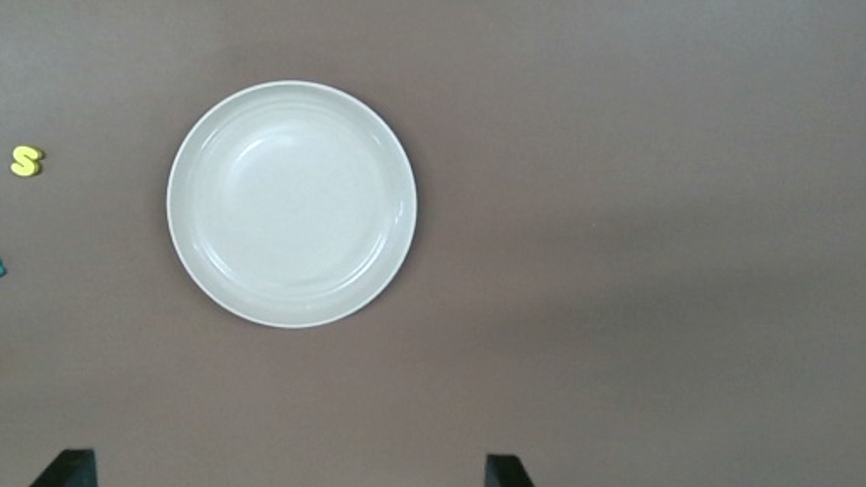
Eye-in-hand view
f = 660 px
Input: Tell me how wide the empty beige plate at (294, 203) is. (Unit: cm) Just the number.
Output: 19.9
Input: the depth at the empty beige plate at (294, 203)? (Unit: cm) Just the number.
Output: 54.4
